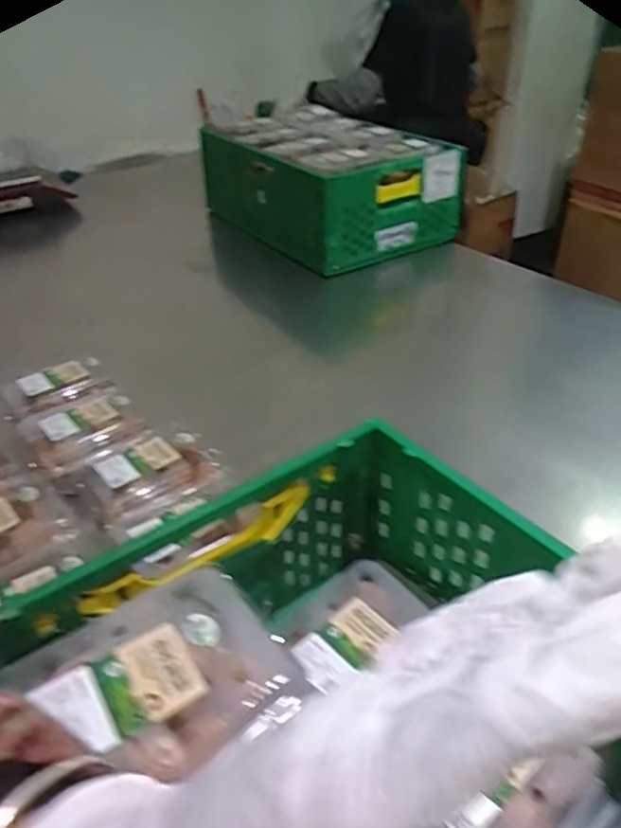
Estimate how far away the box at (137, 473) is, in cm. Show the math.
Opposite edges: (69, 501), (205, 448)
Physical size ~ 18.4 cm
Size in the image = sqrt((205 - 69)**2 + (501 - 448)**2) = 146 px
Focal length ~ 630 px
Depth = focal length * physical size / size in the image = 630 * 18.4 / 146 = 79.4 cm
